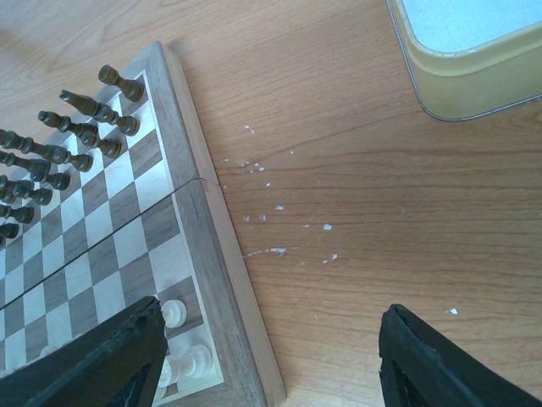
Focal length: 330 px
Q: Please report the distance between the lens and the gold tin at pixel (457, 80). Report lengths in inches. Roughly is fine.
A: 5 inches or so.
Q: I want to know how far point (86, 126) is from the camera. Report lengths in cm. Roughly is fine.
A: Maybe 28 centimetres.
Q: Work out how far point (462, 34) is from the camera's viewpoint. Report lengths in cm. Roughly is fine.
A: Estimated at 12 centimetres.
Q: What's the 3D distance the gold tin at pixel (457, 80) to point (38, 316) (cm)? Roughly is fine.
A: It's about 33 centimetres.
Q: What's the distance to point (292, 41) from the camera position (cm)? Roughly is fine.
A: Maybe 24 centimetres.
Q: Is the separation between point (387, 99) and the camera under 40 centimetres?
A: Yes
